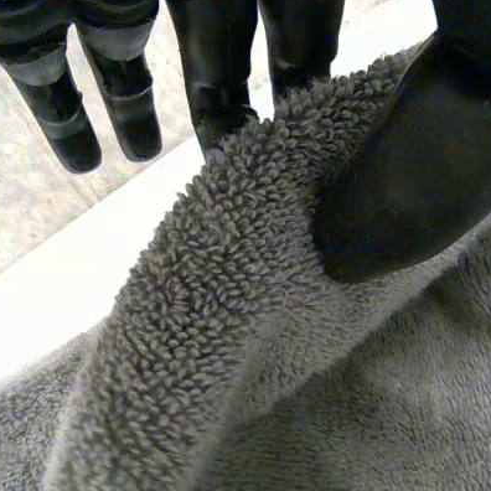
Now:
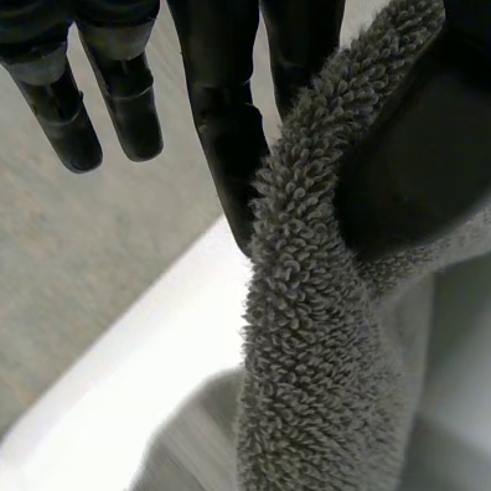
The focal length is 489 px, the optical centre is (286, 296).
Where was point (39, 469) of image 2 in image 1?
out of view
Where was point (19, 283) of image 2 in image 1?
out of view
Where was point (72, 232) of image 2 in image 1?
out of view
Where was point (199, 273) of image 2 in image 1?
out of view
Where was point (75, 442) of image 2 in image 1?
out of view
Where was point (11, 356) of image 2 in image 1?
out of view
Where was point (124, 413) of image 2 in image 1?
out of view
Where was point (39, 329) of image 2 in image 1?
out of view
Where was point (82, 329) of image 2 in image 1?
out of view
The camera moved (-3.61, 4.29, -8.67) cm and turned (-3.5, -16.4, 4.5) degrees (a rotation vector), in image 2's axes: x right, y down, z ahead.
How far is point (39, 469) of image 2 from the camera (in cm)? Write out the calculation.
Same point in image 1: out of view, so can't triangulate
Depth by eye ~ 52.8 cm
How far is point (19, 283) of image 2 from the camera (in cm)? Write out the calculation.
Same point in image 1: out of view, so can't triangulate
Depth by eye ~ 64.4 cm
